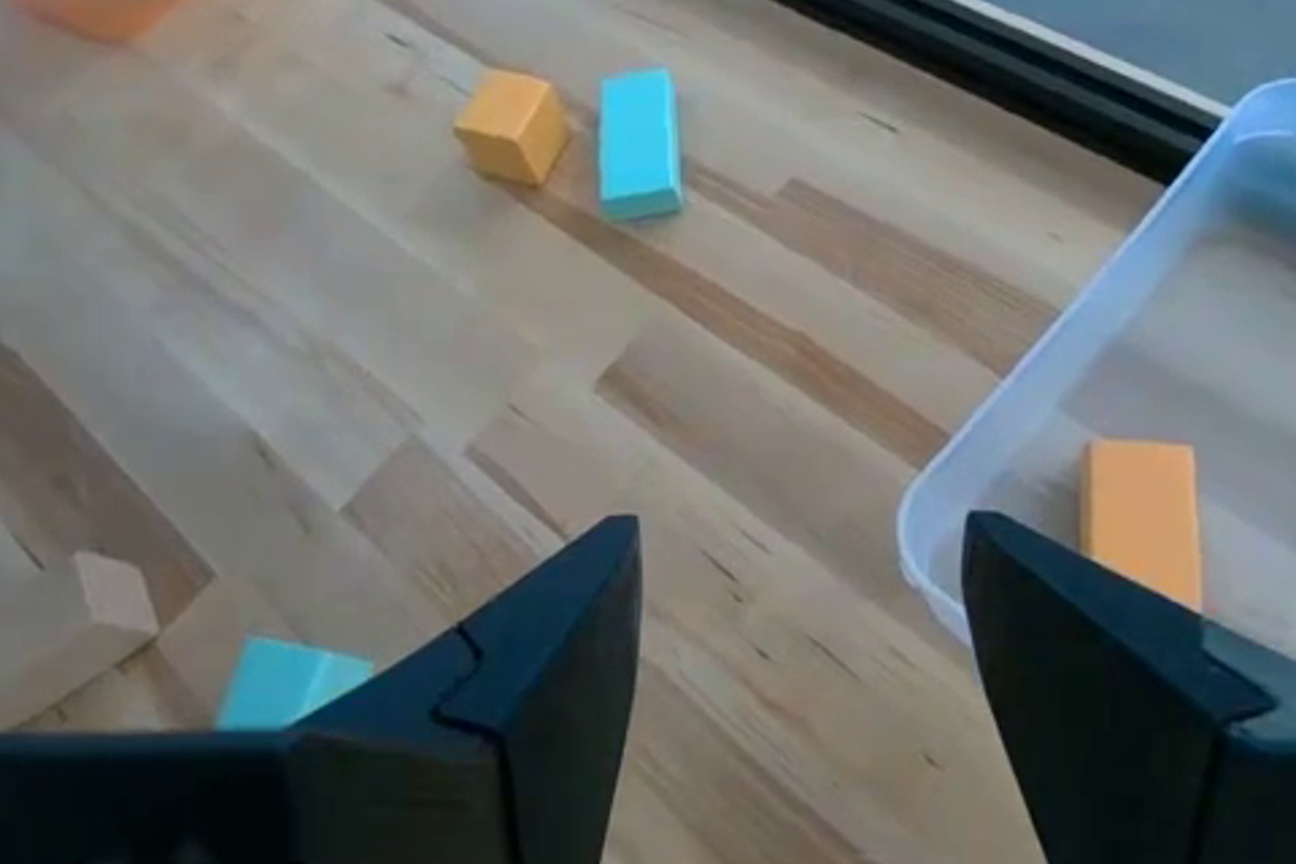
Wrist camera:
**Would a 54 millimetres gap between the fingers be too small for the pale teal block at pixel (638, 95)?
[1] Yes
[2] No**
2

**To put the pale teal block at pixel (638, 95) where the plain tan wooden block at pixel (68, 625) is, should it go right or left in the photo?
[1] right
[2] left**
2

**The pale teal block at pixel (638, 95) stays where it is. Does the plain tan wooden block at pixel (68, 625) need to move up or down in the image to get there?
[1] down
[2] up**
2

